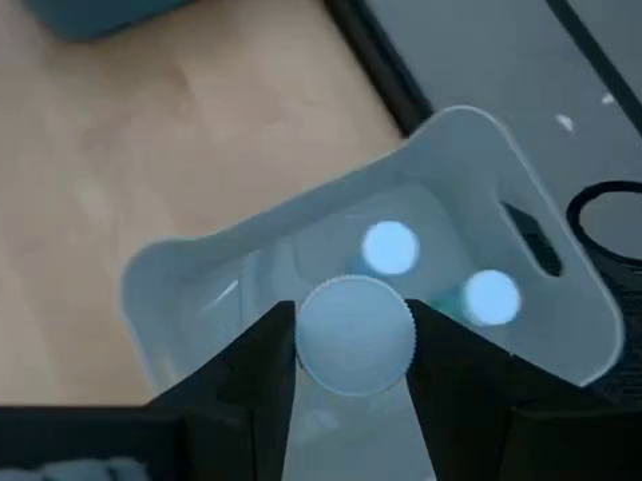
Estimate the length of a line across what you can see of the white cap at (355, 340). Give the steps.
Actual span ≈ 2.7 cm
Edges: (355, 275), (355, 396)
Apparent span = 396 - 275 = 121 px
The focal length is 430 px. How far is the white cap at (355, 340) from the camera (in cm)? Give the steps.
Distance = focal length * actual span / apparent span = 430 * 2.7 / 121 = 9.6 cm
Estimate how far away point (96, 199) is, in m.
0.27
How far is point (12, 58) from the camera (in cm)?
28.2
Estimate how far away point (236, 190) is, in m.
0.27
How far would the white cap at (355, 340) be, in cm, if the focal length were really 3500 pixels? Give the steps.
Distance = focal length * actual span / apparent span = 3500 * 2.7 / 121 = 78.1 cm
